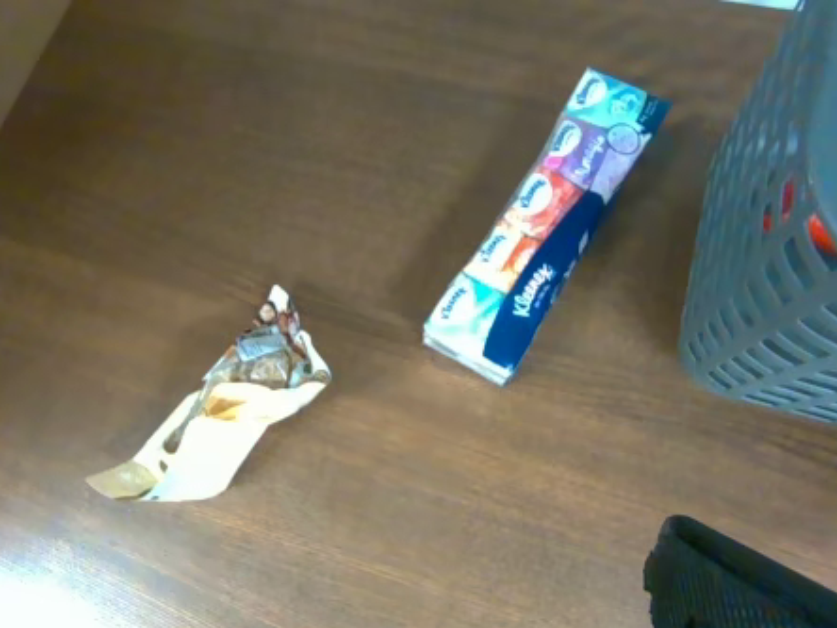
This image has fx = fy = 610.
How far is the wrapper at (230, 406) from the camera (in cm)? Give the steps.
Actual span: about 17.2 cm
Endpoints: (140, 499), (304, 332)
Span in pixels = sqrt((304 - 140)^2 + (499 - 332)^2) = 234 px
Depth = focal length * actual span / span in pixels = 610 * 17.2 / 234 = 44.8 cm
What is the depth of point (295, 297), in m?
0.540
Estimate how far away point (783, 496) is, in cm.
43.8
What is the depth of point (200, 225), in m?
0.575
